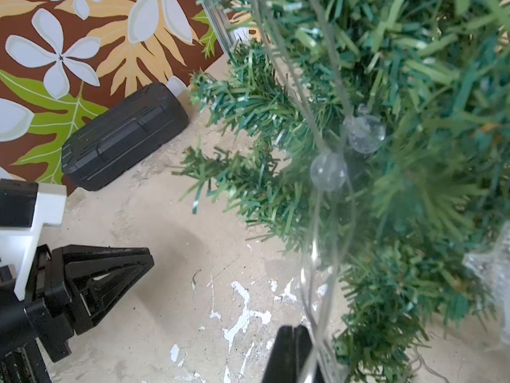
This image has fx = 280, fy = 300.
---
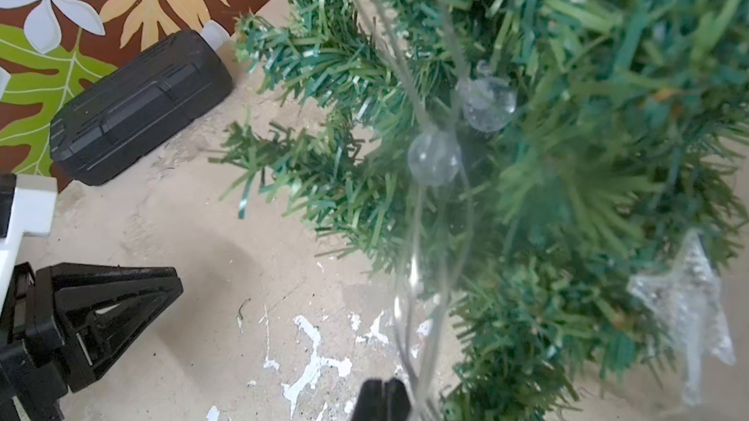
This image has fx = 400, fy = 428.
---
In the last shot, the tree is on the right.
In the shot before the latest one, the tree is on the right.
